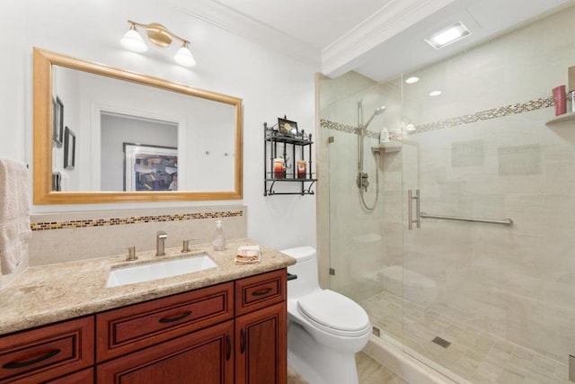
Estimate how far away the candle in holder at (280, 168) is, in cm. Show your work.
Edge pixels: (279, 157), (279, 178)
Real span ≈ 15.9 cm
Span in pixels = 178 − 157 = 21 px
Focal length ≈ 240 px
Distance from the camera = focal length × real span / span in pixels = 240 × 15.9 / 21 = 181.7 cm
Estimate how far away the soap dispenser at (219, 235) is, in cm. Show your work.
Edge pixels: (218, 219), (218, 250)
Real span ≈ 18.6 cm
Span in pixels = 250 − 219 = 31 px
Distance from the camera = focal length × real span / span in pixels = 240 × 18.6 / 31 = 144.0 cm
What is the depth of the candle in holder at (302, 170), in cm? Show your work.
Edge pixels: (301, 160), (302, 179)
Real span ≈ 15.1 cm
Span in pixels = √((302 − 301)² + (179 − 160)²) = 19 px
Distance from the camera = focal length × real span / span in pixels = 240 × 15.1 / 19 = 190.7 cm
